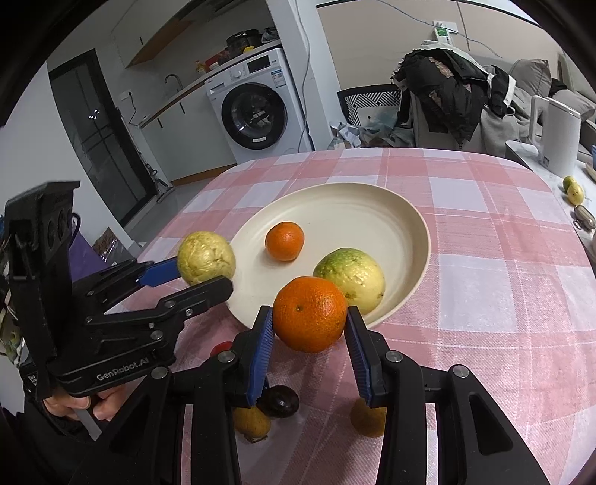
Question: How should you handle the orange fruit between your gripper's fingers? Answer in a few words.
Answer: Grip gently, without squeezing hard

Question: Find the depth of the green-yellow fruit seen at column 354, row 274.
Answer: Approximately 139 millimetres.

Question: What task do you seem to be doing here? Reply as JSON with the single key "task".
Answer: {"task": "moving fruit between the table and a plate"}

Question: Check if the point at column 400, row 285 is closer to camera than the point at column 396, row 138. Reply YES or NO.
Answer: YES

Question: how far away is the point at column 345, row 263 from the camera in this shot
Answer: Roughly 143 millimetres.

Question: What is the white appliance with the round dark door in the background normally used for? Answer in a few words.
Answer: Washing clothes

